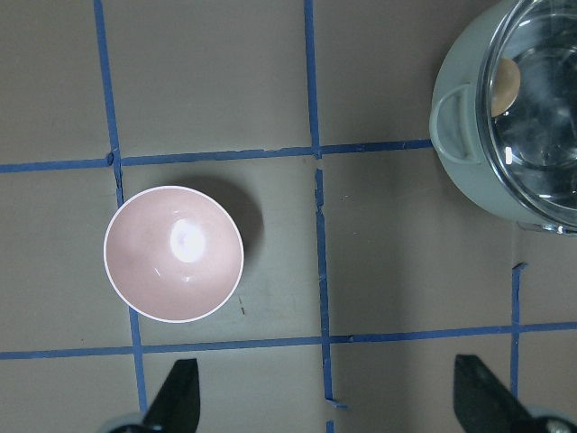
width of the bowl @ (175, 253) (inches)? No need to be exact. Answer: roughly 6 inches
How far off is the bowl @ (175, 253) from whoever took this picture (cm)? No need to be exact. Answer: roughly 50 centimetres
